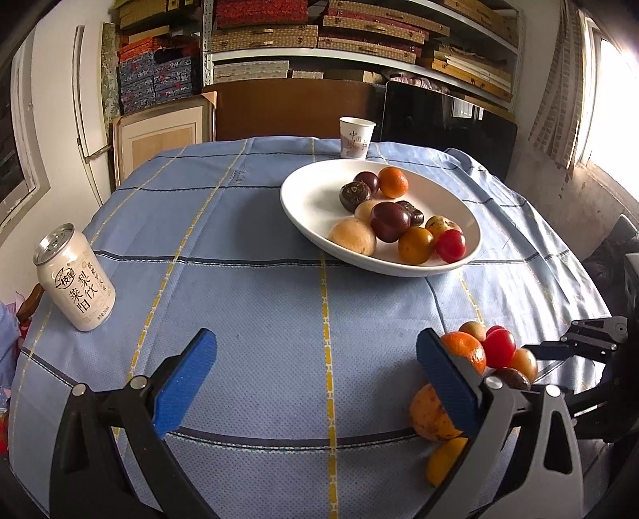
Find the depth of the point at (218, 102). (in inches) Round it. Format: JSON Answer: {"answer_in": 39}
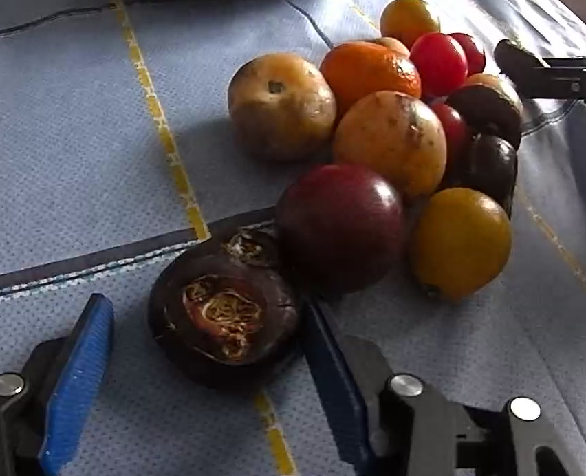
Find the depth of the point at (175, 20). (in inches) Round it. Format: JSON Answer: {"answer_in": 8}
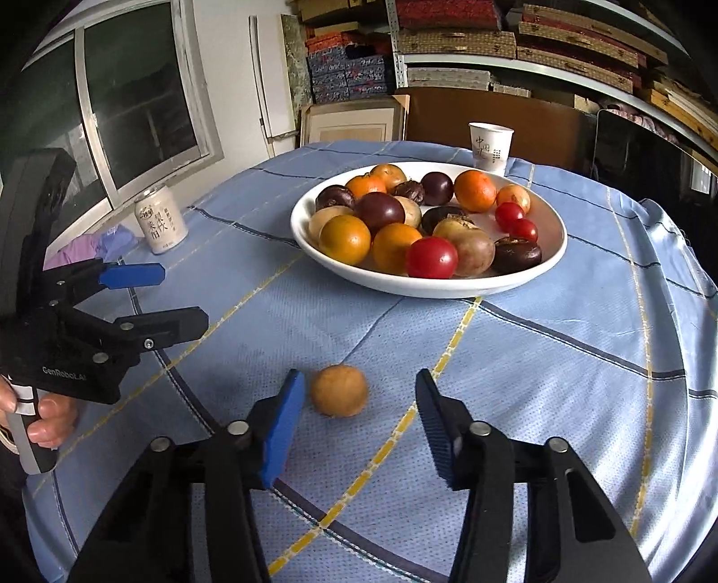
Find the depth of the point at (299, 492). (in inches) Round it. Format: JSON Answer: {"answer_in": 4}
